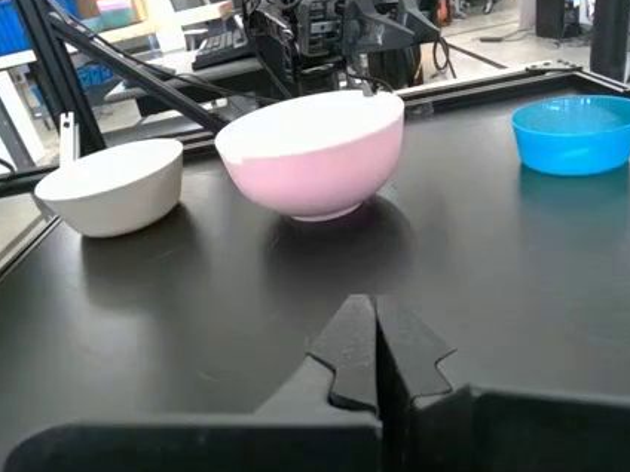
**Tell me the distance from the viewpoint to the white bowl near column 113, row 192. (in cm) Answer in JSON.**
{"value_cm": 50.5}

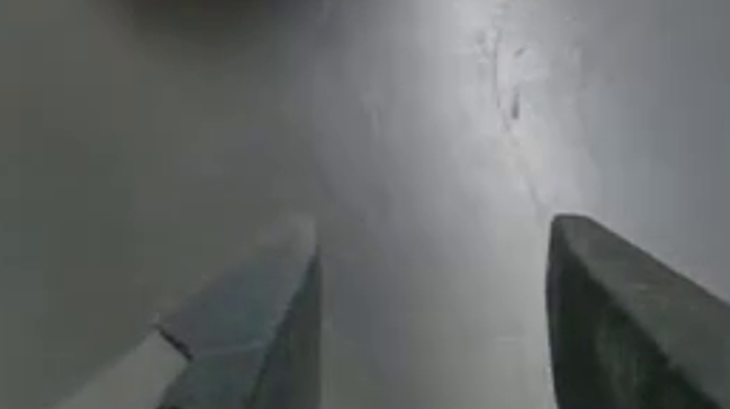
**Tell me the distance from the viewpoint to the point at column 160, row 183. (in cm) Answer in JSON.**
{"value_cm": 37.5}

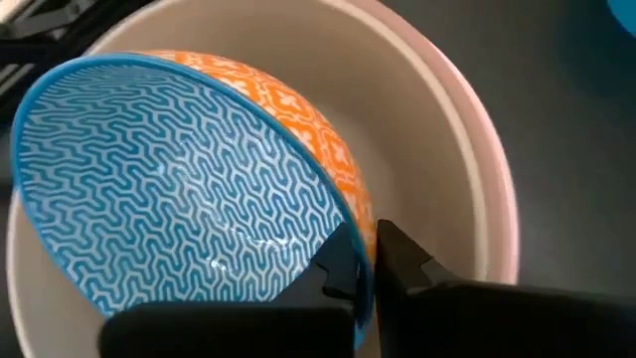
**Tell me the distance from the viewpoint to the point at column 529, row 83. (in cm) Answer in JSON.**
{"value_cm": 19.5}

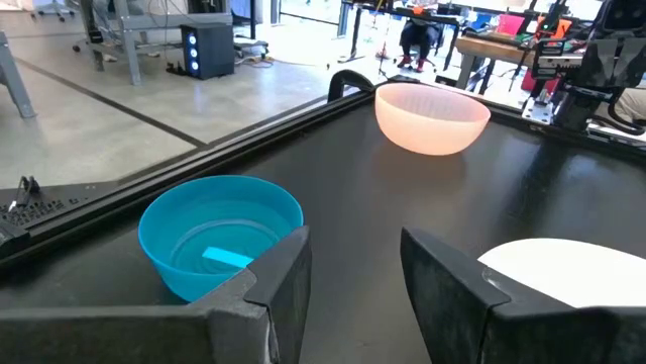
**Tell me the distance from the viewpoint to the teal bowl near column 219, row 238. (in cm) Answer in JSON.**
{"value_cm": 30.1}

